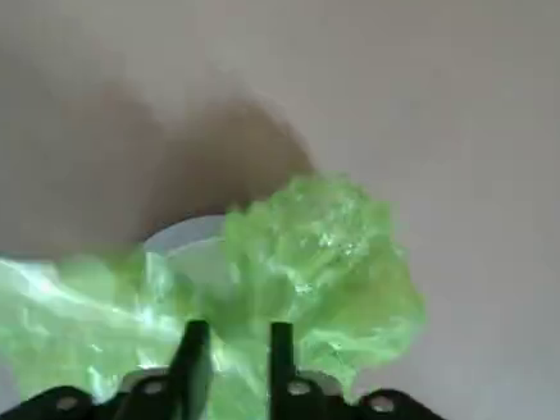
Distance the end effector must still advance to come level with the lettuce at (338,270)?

Looks like 0.015 m.

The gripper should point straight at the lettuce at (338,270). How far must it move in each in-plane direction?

Just 0.032 m right and 0.021 m up.

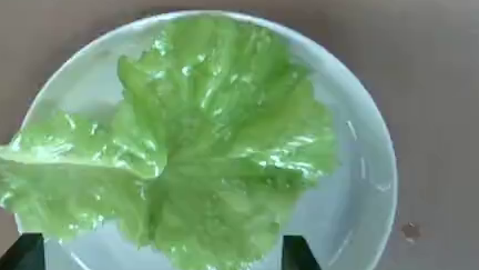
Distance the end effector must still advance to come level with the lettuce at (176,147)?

Looks like 0.050 m.

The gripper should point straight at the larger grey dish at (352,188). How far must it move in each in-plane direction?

Just 0.088 m right and 0.002 m up.

